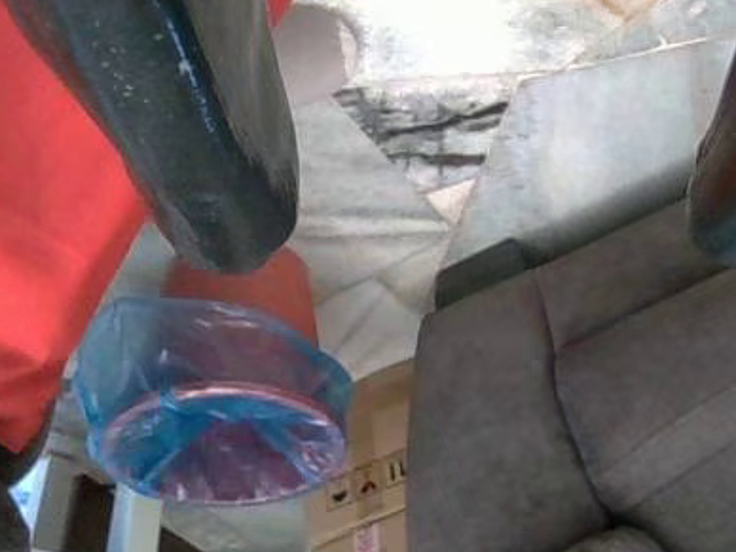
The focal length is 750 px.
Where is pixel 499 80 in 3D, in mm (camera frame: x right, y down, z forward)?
(151, -223, 837)

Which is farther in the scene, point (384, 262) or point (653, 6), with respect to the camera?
point (384, 262)

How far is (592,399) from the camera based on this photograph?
77.4 cm

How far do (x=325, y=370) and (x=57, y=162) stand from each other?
481 millimetres

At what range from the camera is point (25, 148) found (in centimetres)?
43.4

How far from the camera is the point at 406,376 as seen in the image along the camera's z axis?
120.2cm

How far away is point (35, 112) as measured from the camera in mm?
435

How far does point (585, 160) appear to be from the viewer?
928 millimetres

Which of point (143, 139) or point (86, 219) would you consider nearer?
point (143, 139)

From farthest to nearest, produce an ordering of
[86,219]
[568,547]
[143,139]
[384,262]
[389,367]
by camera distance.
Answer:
[389,367] > [384,262] > [568,547] > [86,219] > [143,139]

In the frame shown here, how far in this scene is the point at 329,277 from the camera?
1.07 m

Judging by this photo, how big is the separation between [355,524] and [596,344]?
50.8cm

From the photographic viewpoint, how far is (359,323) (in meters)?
1.15

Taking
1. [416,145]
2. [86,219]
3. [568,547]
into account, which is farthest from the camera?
[416,145]

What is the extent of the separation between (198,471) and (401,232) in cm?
40.2

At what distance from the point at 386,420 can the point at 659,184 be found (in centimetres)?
54.4

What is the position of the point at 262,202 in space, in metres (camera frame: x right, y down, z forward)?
(-0.011, -0.008, 0.083)

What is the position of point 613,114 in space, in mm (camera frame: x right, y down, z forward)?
(298, -195, 877)

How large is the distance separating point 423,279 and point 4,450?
26.73 inches

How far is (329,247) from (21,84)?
0.61 m

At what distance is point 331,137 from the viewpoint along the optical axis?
0.88 metres

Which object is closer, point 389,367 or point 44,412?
point 44,412

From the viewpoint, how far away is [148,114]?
0.206ft
